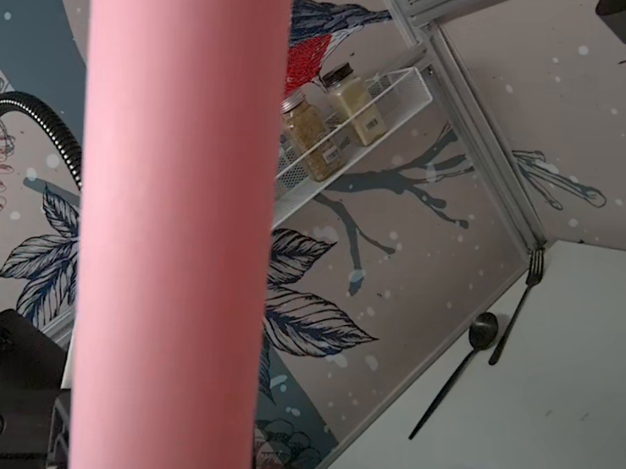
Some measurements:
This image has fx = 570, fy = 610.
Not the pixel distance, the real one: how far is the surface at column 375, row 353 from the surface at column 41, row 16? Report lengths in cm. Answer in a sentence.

The real-world distance between the surface at column 375, row 353 and the surface at column 41, row 16 is approximately 68.4 cm.

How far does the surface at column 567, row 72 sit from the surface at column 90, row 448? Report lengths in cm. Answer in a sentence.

distance from the surface at column 90, row 448 to the surface at column 567, row 72 is roughly 82.7 cm

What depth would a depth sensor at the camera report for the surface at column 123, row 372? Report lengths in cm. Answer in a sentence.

Relative to the camera, the surface at column 123, row 372 sits at a depth of 7.9 cm.

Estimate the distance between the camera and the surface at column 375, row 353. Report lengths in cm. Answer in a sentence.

In this image, the depth of the surface at column 375, row 353 is roughly 95.4 cm.

